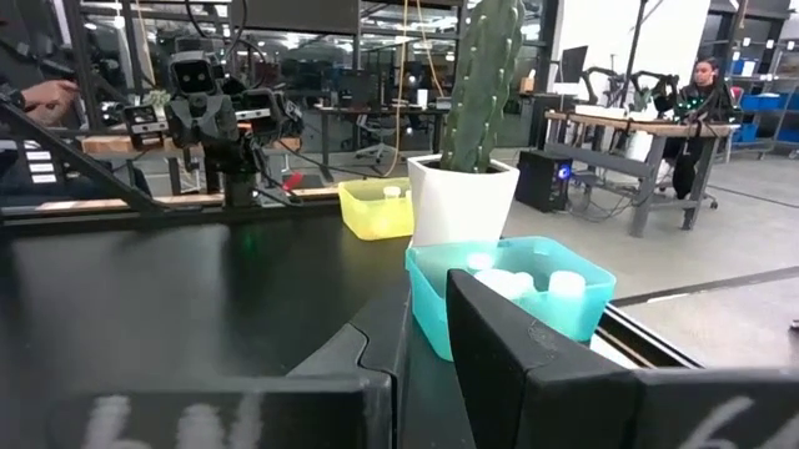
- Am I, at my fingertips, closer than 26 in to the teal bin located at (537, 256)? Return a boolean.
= True
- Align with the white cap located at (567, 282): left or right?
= right
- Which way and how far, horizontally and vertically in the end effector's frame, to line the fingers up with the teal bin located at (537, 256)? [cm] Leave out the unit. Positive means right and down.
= [15.3, 14.8]
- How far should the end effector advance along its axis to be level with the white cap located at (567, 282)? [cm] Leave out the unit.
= 24.3
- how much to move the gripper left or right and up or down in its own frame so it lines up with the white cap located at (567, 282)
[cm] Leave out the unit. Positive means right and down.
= [15.0, 13.3]
